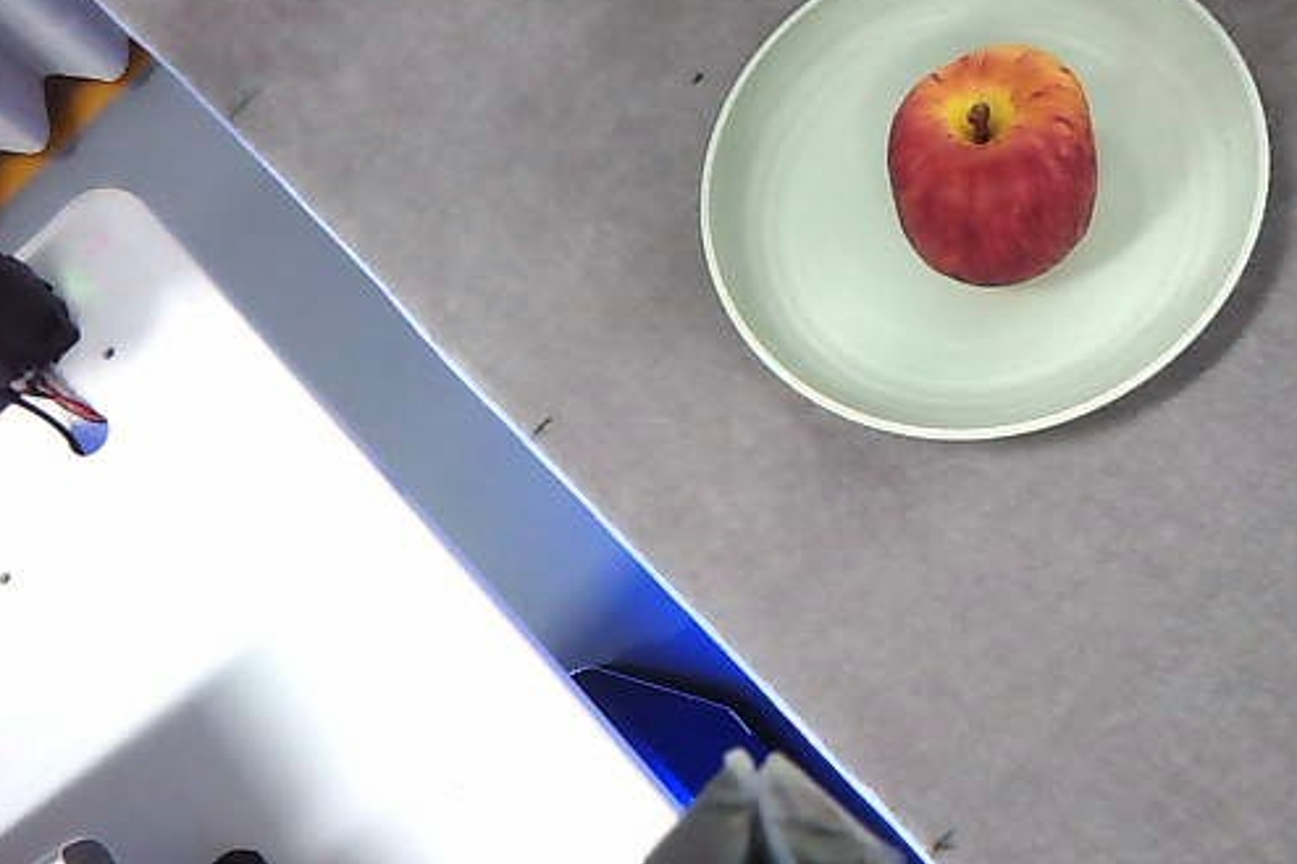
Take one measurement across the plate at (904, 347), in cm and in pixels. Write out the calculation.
Physical size: about 19.9 cm
Edge pixels: (702, 189), (1266, 189)
Apparent size = 1266 - 702 = 564 px
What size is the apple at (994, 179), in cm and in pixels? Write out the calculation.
Physical size: about 7.4 cm
Edge pixels: (976, 50), (1009, 282)
Apparent size = sqrt((1009 - 976)^2 + (282 - 50)^2) = 234 px
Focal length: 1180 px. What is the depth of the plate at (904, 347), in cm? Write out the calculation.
Distance = focal length * physical size / apparent size = 1180 * 19.9 / 564 = 41.6 cm
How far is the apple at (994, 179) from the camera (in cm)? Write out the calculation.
Distance = focal length * physical size / apparent size = 1180 * 7.4 / 234 = 37.3 cm
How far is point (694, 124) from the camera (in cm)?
48.0
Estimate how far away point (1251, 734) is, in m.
0.38
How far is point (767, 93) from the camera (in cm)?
45.5
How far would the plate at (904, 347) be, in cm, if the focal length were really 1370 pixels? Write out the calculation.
Distance = focal length * physical size / apparent size = 1370 * 19.9 / 564 = 48.3 cm
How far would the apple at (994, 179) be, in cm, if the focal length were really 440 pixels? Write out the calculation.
Distance = focal length * physical size / apparent size = 440 * 7.4 / 234 = 13.9 cm
